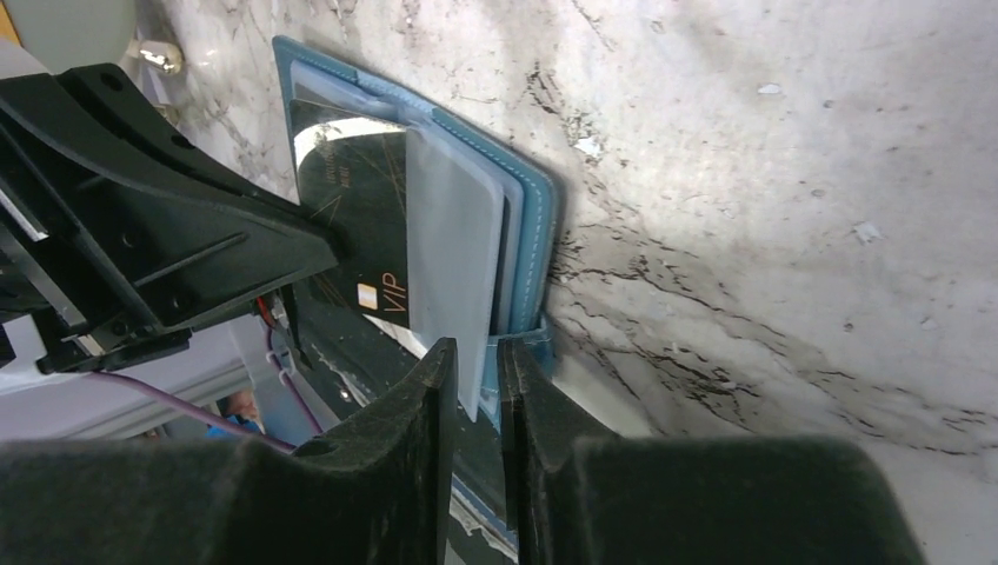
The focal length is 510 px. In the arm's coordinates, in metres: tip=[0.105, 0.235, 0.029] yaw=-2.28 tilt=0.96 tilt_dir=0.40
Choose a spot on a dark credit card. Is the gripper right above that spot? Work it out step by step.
Dark credit card: at (347, 152)
Spot straight below the gripper: (532, 324)
Error right in the image ≈ -0.081 m
Error up in the image ≈ 0.042 m
Image right, in the arm's axes = (cos(yaw), sin(yaw)) = (cos(-2.28), sin(-2.28)) = (-0.651, -0.759)
Image up, in the arm's axes = (-sin(yaw), cos(yaw)) = (0.759, -0.651)
Move = error right × image right + error up × image up = -0.081 × (-0.651, -0.759) + 0.042 × (0.759, -0.651) = (0.085, 0.034) m
Goal = tip + move = (0.105, 0.235) + (0.085, 0.034) = (0.190, 0.269) m
Distance to move = √(0.085² + 0.034²) = 0.092 m
Lined up (within 0.02 m)? 0.092 ≥ 0.02, so no
